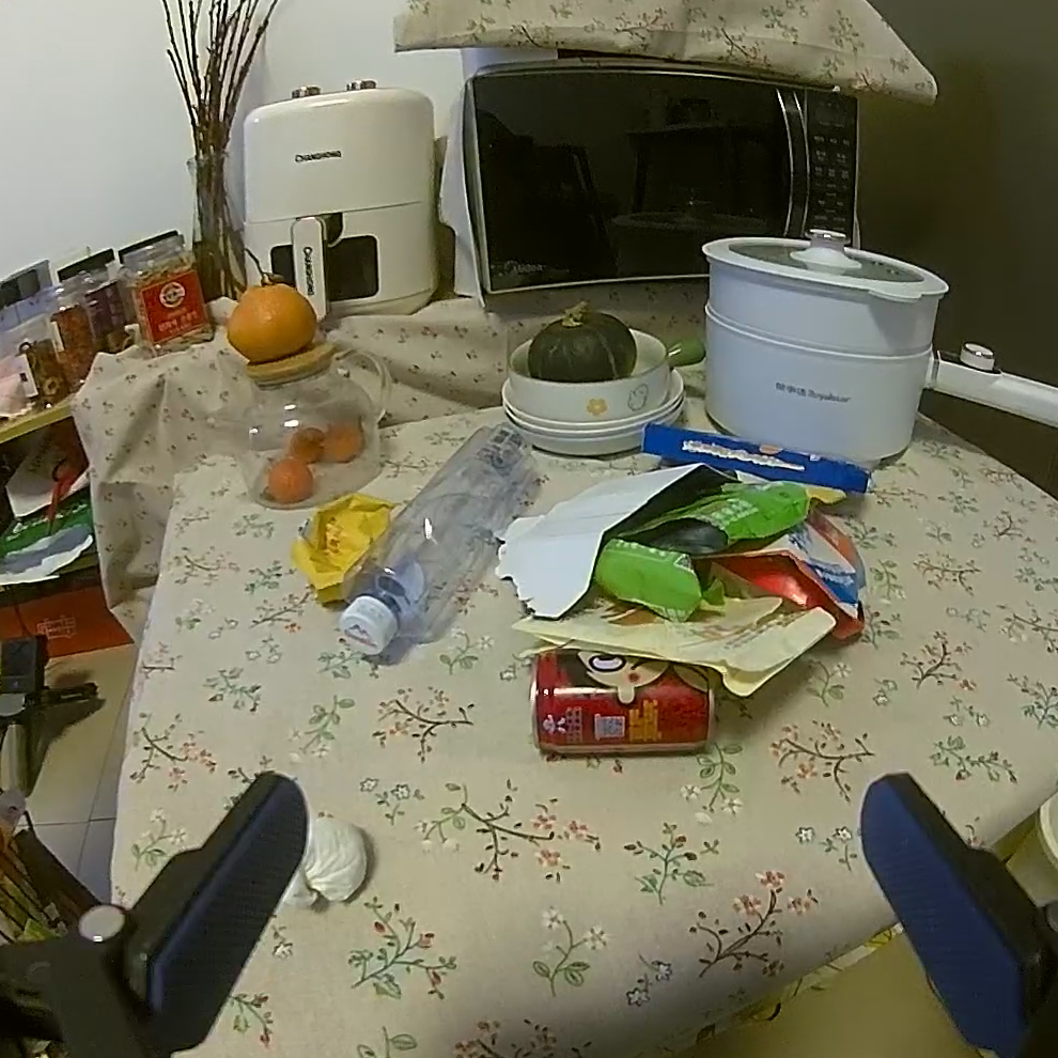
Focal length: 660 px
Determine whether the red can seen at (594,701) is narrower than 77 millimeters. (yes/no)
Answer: yes
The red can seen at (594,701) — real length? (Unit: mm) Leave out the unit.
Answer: 84
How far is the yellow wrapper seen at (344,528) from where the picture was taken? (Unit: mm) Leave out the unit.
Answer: 455
